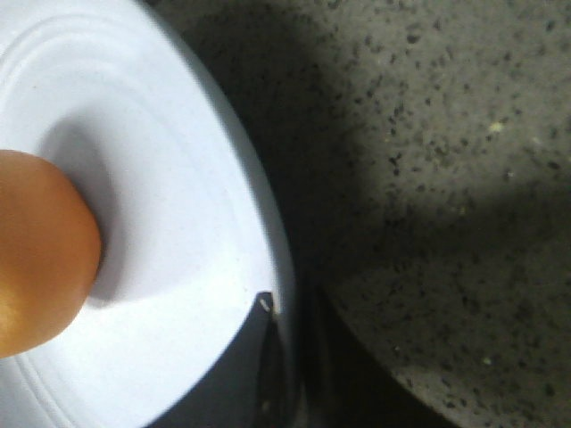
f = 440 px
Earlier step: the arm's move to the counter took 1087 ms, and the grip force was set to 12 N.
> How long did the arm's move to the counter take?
1087 ms
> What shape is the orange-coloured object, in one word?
Round
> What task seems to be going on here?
The gripper seems to be grasping or moving the white plate by its rim.
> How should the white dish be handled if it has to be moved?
Keep it level and move slowly.
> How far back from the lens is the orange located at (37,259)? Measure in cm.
about 14.2 cm
